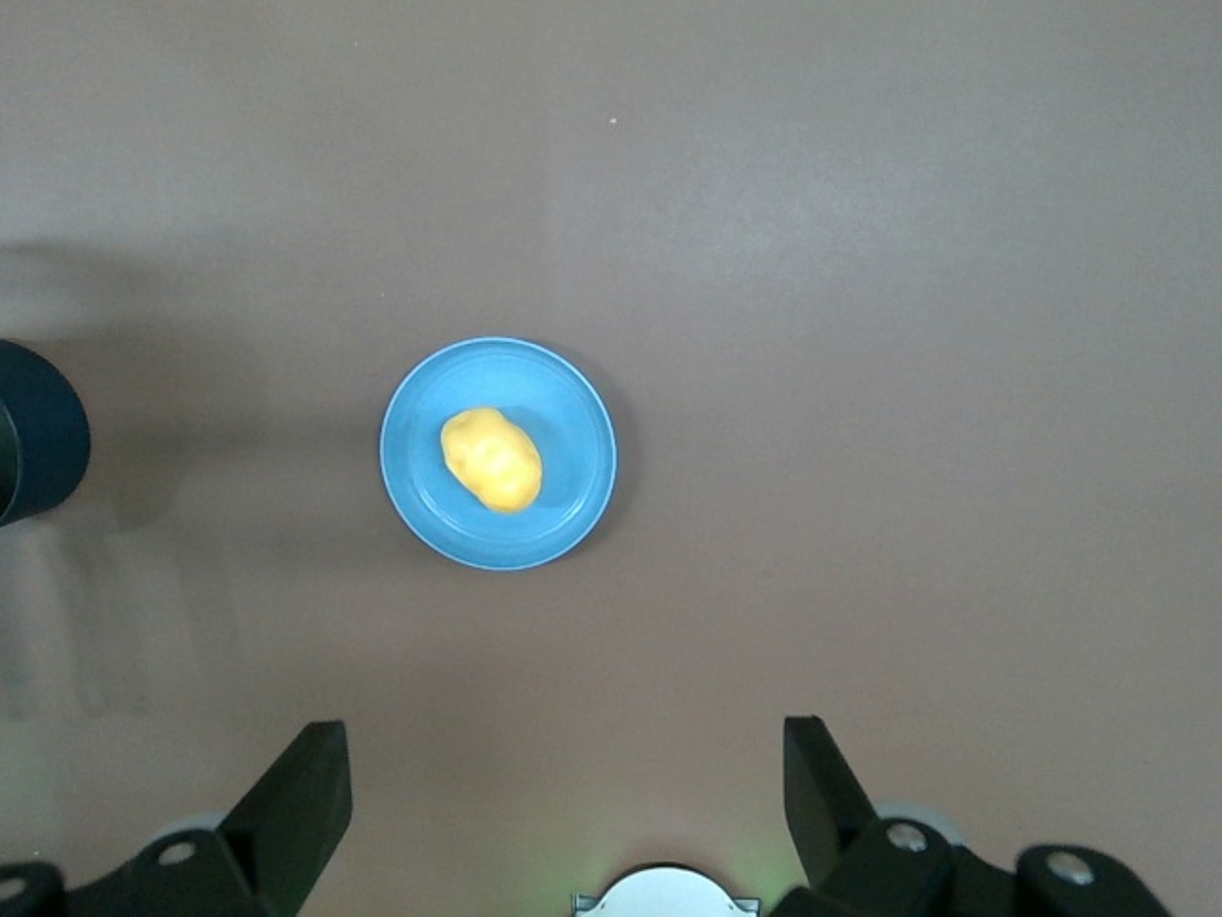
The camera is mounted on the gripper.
**If someone subtracted the length of the yellow potato from the length of the light-blue plate at (516,377) and got a positive number, did they make an error?**
no

**If the length of the light-blue plate at (516,377) is found by multiplying the length of the yellow potato by some factor, would a factor smaller than 1 be wrong?**
yes

